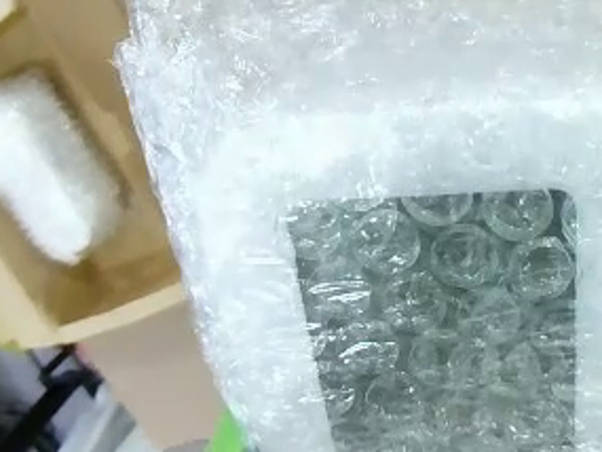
Could you estimate how far pixel (x=298, y=13) is from the camera? -> About 107 mm.
Is the separation between pixel (x=203, y=298) and the camera under 200 mm? Reply YES or NO. -> YES.
Estimate how far pixel (x=364, y=381) lies from pixel (x=110, y=410) in the physical scene. -> About 2222 mm.
Find the real distance, not the image one, between pixel (x=298, y=13) and pixel (x=182, y=241). -> About 36 mm.
Checking: how far is pixel (x=600, y=313) from my camera right now? -> About 101 mm.
Which is the closer of the two, pixel (x=182, y=241) or pixel (x=119, y=273)? -> Pixel (x=182, y=241).
